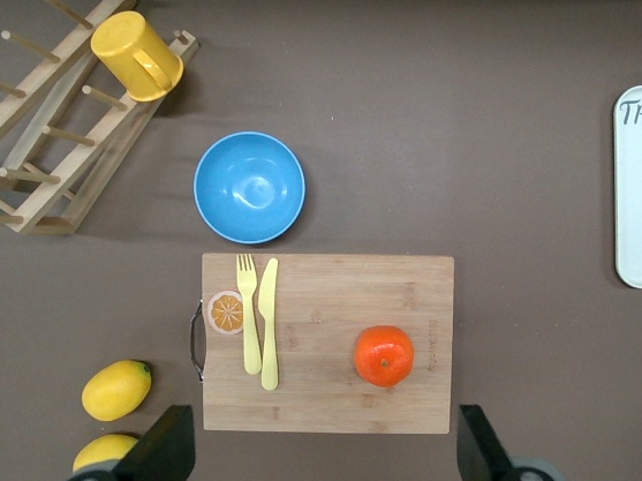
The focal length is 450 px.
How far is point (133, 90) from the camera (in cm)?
51.6
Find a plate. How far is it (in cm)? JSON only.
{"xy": [250, 182], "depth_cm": 57.4}
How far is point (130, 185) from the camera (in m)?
0.59
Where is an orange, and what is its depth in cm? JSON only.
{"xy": [383, 353], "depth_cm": 52.9}
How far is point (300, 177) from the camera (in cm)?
54.4
